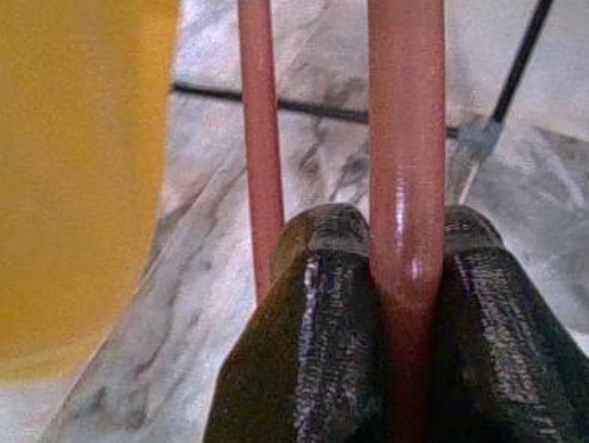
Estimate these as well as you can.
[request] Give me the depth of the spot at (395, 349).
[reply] 2.8 inches.
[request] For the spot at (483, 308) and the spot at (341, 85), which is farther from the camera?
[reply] The spot at (341, 85).
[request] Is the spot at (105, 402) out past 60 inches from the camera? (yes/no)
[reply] No.
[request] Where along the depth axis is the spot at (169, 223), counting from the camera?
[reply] 33.0 inches.
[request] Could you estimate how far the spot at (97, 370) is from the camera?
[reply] 29.4 inches.
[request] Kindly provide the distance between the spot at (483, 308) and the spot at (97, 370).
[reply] 29.1 inches.
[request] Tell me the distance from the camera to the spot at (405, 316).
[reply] 2.8 inches.
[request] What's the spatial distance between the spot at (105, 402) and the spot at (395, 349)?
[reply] 28.5 inches.
